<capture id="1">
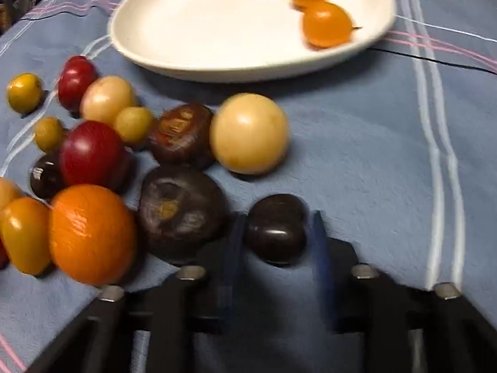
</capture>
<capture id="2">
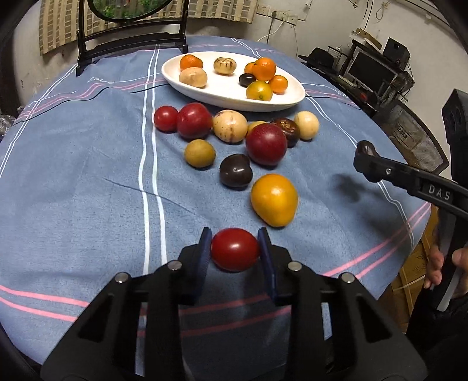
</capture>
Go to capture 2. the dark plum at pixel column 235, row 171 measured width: 1.1 inches
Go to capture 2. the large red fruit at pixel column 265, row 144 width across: 1.6 inches
